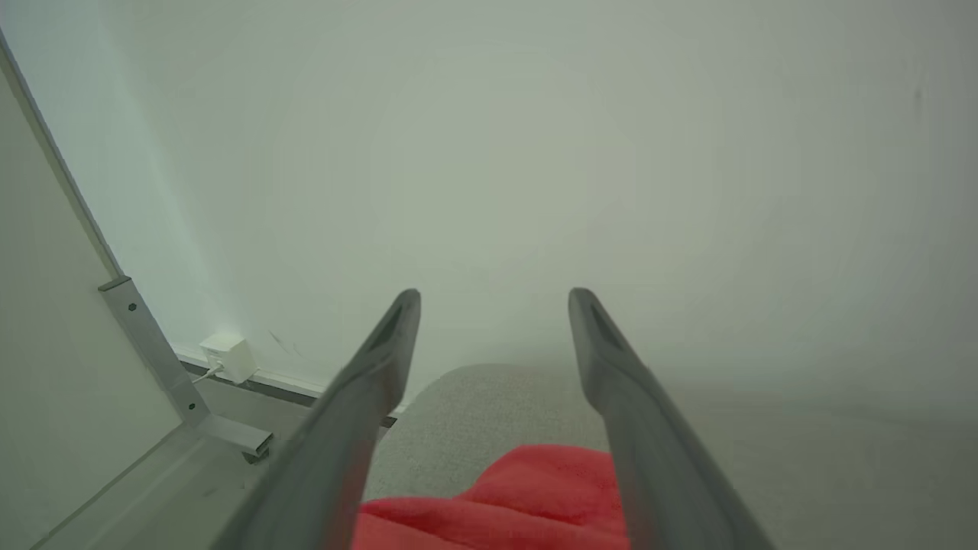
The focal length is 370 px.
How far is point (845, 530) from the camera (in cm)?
22.5
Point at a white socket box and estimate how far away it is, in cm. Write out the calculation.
Position in the image: (226, 356)
Opposite edges: (218, 333), (240, 382)
Apparent span = √((240 - 218)² + (382 - 333)²) = 54 px
Physical span ≈ 11.5 cm
Depth = focal length · physical span / apparent span = 370 · 11.5 / 54 = 78.8 cm
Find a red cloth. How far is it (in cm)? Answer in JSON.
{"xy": [519, 496], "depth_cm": 21.1}
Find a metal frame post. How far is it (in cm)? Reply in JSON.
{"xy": [153, 351], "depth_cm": 62.7}
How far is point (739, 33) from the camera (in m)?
0.31
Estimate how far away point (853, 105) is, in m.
0.31
